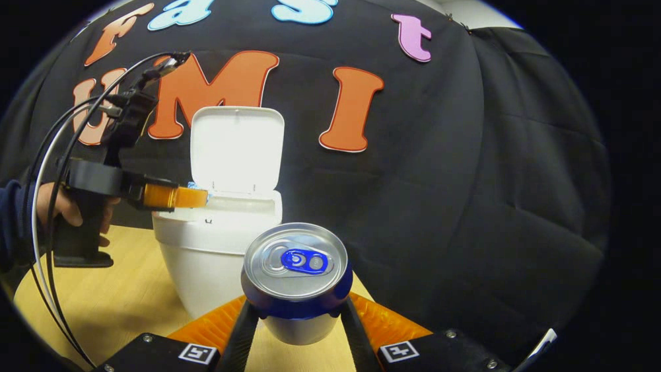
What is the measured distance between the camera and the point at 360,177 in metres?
0.689

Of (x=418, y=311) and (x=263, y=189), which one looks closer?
(x=263, y=189)

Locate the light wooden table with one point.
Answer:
[109, 292]

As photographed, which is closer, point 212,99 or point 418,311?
point 212,99

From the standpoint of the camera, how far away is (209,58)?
385 millimetres

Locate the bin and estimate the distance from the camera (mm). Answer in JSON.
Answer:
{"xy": [201, 267], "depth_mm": 235}

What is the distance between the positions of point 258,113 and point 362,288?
1.782 feet

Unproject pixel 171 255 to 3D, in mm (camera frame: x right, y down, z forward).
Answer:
(-227, 110, 227)

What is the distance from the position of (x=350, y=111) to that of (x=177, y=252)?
0.558 meters

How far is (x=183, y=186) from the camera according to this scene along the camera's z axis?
0.529 m

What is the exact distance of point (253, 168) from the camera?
15.86 inches

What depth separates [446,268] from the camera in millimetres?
628

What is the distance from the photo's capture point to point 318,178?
0.650m

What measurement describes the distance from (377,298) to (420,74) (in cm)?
97.5

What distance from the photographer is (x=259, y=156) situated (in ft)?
1.297

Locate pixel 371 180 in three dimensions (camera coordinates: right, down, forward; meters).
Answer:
(0.139, -0.022, 0.707)

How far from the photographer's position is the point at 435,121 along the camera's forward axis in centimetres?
60.3

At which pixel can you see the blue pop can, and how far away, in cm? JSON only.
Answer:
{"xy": [294, 279], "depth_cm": 9.4}

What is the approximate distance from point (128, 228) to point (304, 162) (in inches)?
27.96
